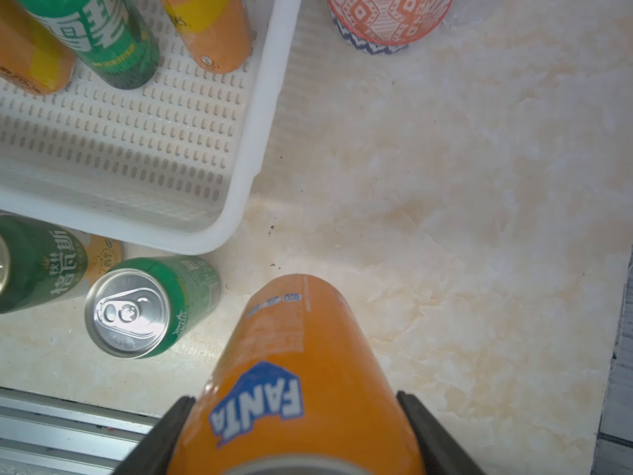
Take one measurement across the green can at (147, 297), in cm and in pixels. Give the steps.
Real size ≈ 5.9 cm
Edge pixels: (119, 264), (180, 337)
Apparent size = √((180 - 119)² + (337 - 264)²) = 95 px
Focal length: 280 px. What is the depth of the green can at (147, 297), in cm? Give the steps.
Depth = focal length × real size / apparent size = 280 × 5.9 / 95 = 17.4 cm
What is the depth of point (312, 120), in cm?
29.2
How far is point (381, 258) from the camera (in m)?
0.29
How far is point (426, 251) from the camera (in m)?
0.29
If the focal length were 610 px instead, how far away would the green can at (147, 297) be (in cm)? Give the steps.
Depth = focal length × real size / apparent size = 610 × 5.9 / 95 = 37.9 cm
